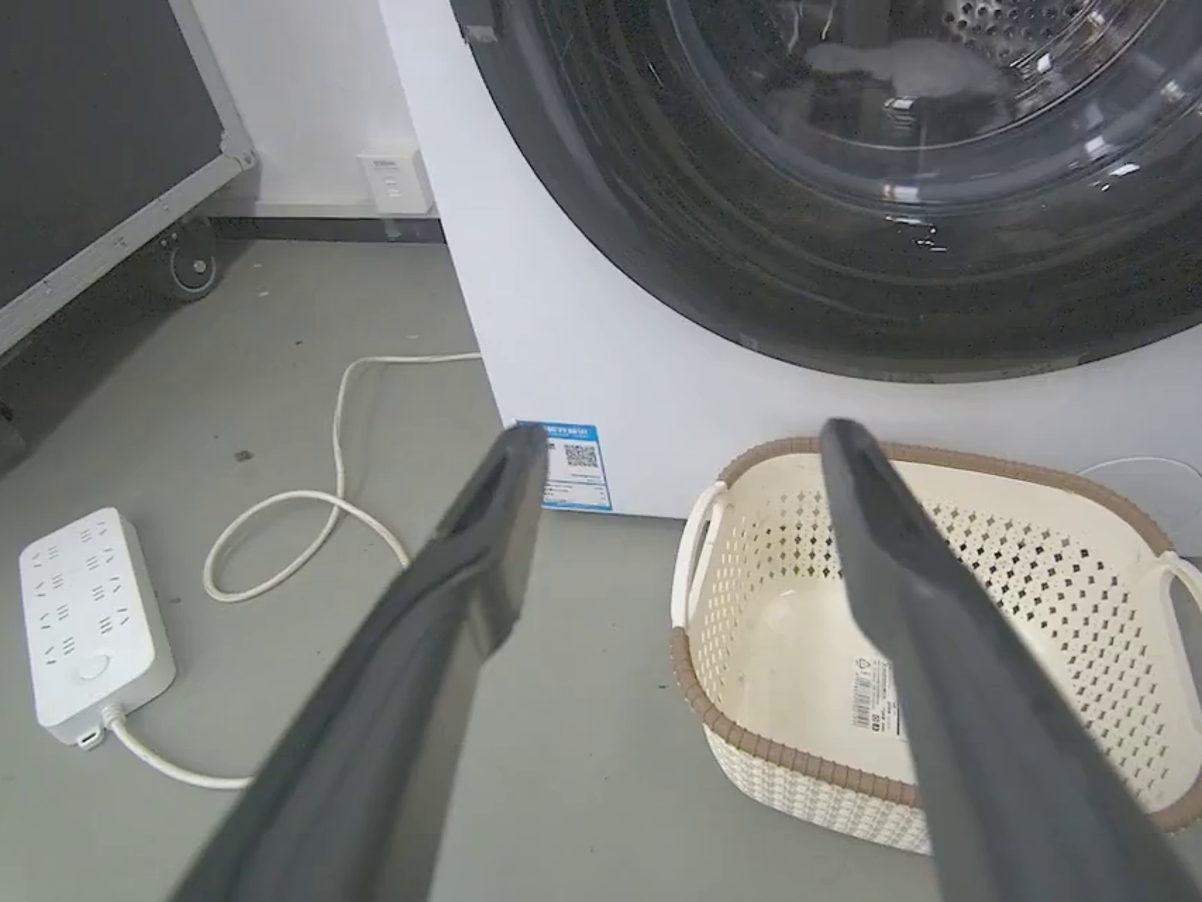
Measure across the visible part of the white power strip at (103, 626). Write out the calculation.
Real span ≈ 11.4 cm
Endpoints: (29, 647), (158, 611)
Span in pixels = √((158 - 29)² + (647 - 611)²) = 134 px
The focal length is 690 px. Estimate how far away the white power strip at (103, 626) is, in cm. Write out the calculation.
Distance = focal length × real span / span in pixels = 690 × 11.4 / 134 = 58.7 cm
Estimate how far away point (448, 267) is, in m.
1.084
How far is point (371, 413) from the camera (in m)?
0.823
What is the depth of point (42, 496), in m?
0.754
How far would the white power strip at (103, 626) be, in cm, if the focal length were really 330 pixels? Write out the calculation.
Distance = focal length × real span / span in pixels = 330 × 11.4 / 134 = 28.1 cm
